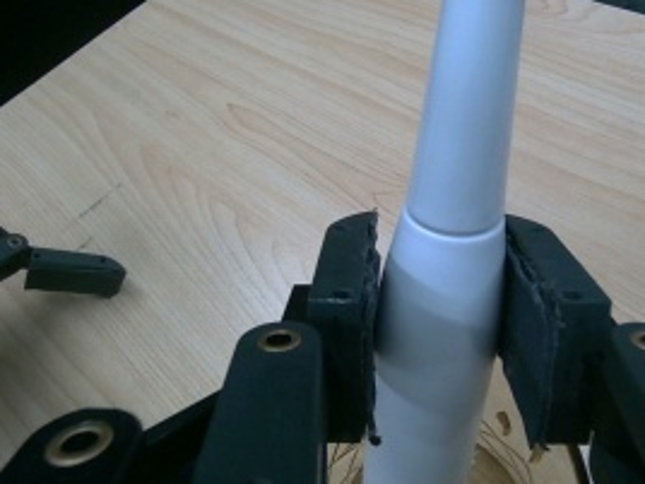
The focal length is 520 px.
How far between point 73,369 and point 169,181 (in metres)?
0.109

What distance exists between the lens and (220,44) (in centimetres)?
36.8

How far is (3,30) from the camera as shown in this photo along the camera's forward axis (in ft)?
4.007

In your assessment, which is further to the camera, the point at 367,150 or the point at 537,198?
the point at 367,150

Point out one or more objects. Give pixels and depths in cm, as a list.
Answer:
- long white-and-grey handle (456, 198): 8.0 cm

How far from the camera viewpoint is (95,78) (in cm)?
38.5

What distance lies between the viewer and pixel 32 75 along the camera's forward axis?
131.3 cm

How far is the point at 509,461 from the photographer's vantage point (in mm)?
178

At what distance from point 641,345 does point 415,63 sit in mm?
271

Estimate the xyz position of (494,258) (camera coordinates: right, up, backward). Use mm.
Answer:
(29, -3, -86)

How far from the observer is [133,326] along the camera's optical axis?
0.260 meters

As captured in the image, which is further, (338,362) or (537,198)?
(537,198)

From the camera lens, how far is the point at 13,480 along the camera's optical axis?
0.186ft

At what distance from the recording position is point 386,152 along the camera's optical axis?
275mm

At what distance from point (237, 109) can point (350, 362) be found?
27.3 centimetres

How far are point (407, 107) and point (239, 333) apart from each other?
0.152 meters

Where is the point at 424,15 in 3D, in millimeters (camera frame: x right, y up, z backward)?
(66, 147, -328)

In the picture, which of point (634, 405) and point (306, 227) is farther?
point (306, 227)
